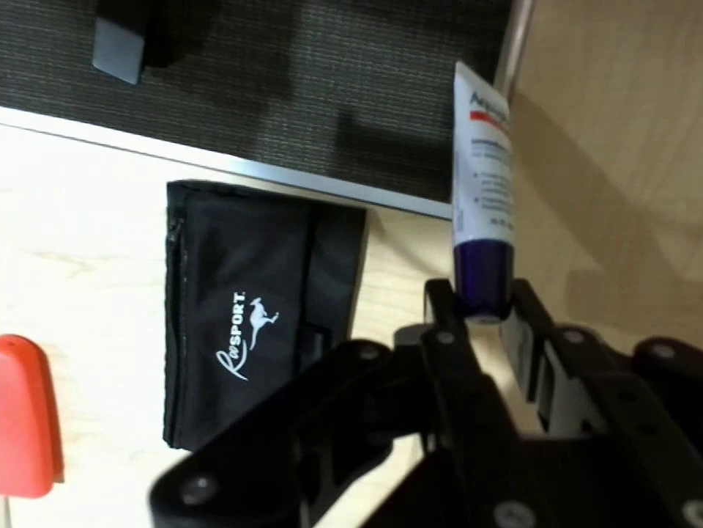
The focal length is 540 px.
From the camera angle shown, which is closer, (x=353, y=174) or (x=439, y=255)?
(x=439, y=255)

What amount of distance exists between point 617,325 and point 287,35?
2.767 feet

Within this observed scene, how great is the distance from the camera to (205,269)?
28.6 cm

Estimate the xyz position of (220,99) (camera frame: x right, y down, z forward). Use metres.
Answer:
(-0.232, -0.293, 0.973)

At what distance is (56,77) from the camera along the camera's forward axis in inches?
38.67

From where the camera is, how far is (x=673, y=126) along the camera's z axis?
0.612ft

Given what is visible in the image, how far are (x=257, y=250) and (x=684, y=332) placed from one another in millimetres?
204

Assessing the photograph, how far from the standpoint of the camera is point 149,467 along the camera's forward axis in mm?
378

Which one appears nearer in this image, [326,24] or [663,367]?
[663,367]

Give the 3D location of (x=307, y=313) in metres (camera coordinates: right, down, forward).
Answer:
(-0.025, 0.028, 0.310)

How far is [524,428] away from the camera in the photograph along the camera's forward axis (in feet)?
0.815

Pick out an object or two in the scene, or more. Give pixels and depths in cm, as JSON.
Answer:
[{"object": "tabletop", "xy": [690, 131], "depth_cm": 18.7}, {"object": "white squeeze tube", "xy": [482, 169], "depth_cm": 15.0}, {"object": "open drawer", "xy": [75, 219], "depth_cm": 31.0}, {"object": "black RooSport pouch", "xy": [242, 314], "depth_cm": 30.1}]

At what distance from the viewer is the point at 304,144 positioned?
99.2 cm

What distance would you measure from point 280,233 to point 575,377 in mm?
194

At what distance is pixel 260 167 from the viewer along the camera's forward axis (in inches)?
11.46

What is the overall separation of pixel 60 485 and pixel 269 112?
725 mm

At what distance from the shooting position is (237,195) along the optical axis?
0.915 ft

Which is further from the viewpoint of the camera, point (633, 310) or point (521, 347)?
point (633, 310)
